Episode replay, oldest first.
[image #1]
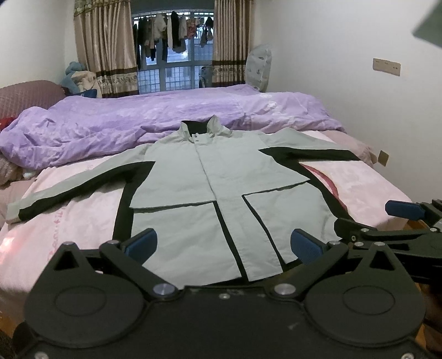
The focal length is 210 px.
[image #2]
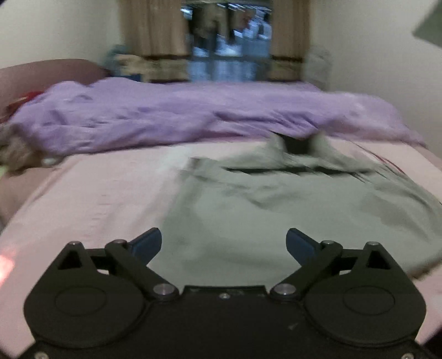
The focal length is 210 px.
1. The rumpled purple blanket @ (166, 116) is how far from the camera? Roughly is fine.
62 cm.
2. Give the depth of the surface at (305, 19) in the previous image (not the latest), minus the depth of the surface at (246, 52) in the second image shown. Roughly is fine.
-141 cm.
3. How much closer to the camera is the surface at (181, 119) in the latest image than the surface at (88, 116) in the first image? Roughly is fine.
44 cm.
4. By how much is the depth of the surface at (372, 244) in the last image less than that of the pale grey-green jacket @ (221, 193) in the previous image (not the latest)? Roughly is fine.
42 cm.
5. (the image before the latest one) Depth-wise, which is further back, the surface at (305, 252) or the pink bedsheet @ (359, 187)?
The pink bedsheet @ (359, 187).
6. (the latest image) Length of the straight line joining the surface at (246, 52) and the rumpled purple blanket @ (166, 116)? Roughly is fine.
301 cm.
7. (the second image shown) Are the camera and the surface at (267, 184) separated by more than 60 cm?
Nope.
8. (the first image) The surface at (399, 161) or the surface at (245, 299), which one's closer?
The surface at (245, 299).
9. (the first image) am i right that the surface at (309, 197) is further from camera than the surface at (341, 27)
Nope.
